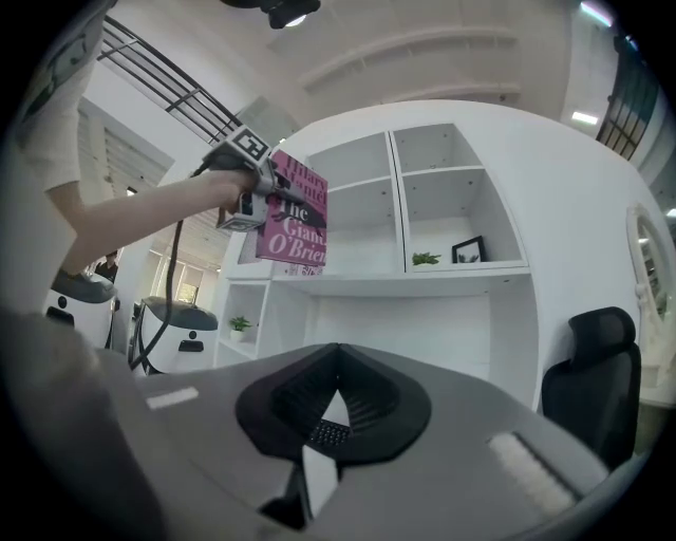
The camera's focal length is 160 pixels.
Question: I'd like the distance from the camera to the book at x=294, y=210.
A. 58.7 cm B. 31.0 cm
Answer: B

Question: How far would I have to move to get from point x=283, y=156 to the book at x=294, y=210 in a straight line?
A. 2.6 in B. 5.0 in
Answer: B

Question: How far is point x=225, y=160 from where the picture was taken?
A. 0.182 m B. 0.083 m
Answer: A

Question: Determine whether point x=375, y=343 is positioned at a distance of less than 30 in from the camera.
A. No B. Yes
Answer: B

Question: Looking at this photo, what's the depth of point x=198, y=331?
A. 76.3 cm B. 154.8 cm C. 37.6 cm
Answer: A

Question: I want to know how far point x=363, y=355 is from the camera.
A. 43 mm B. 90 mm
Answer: B

